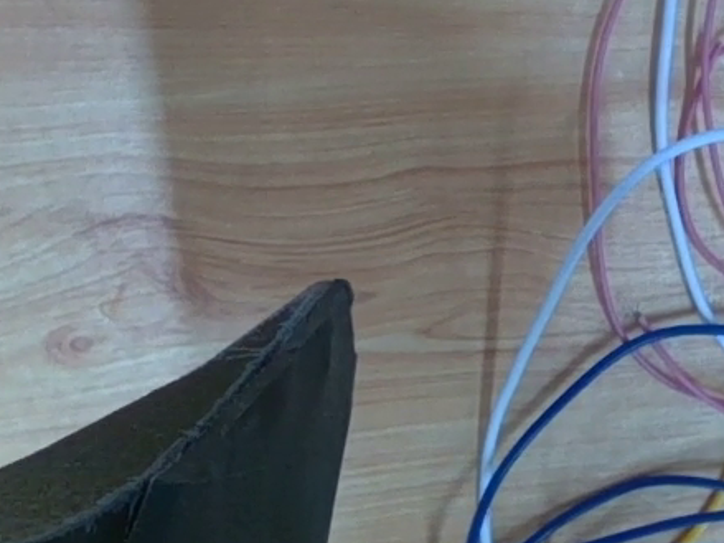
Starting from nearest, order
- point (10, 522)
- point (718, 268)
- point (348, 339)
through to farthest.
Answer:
point (10, 522) < point (348, 339) < point (718, 268)

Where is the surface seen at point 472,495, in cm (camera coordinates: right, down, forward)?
(2.1, 4.0, 19.5)

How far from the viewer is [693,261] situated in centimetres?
18.0

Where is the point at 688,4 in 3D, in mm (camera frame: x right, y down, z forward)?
(52, -43, 163)

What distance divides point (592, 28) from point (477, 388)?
0.212 feet

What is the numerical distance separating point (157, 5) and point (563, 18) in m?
0.061

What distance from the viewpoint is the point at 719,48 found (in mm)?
162

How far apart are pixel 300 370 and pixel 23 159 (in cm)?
7.4

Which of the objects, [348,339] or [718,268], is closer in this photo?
[348,339]

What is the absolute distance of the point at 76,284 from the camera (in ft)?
0.585

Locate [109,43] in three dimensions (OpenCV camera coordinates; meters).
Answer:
(-0.036, -0.034, 0.165)

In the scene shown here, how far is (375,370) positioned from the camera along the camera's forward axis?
0.608 feet

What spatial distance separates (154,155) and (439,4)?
50 millimetres

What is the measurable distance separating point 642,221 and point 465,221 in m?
0.030

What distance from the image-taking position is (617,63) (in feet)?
0.548

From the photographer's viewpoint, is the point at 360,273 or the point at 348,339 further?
the point at 360,273

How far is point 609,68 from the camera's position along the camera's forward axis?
0.167m

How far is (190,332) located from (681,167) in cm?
8.5

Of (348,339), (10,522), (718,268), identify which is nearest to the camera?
(10,522)

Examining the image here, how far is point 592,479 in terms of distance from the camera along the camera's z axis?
0.194 m

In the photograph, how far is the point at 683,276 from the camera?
17.9cm

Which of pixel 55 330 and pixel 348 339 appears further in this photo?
pixel 55 330

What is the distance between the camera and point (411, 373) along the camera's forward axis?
186mm
